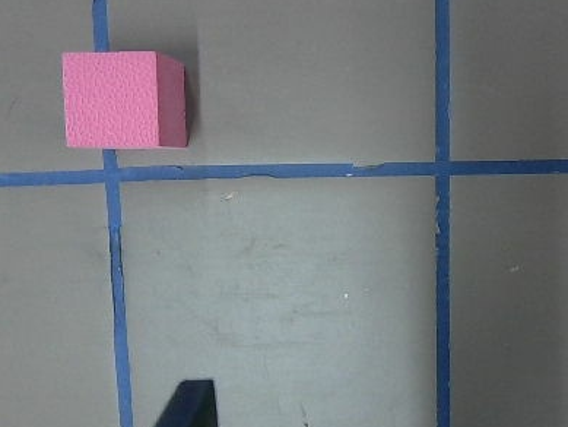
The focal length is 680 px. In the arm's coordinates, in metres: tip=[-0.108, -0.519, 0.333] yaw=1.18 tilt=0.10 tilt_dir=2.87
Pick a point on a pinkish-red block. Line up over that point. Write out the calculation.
Pinkish-red block: at (124, 95)
Where the gripper would land: (405, 230)
Error right in the image ≈ -0.178 m
Error up in the image ≈ 0.093 m
Image right, in the arm's axes = (cos(yaw), sin(yaw)) = (cos(1.18), sin(1.18)) = (0.381, 0.925)
Image up, in the arm's axes = (-sin(yaw), cos(yaw)) = (-0.925, 0.381)
Move = error right × image right + error up × image up = -0.178 × (0.381, 0.925) + 0.093 × (-0.925, 0.381) = (-0.154, -0.129) m
New position = tip + move = (-0.108, -0.519) + (-0.154, -0.129) = (-0.262, -0.648) m
Length of the move = √((-0.154)² + (-0.129)²) = 0.201 m
Lined up before moving (within 0.02 m)? 0.201 ≥ 0.02, so no
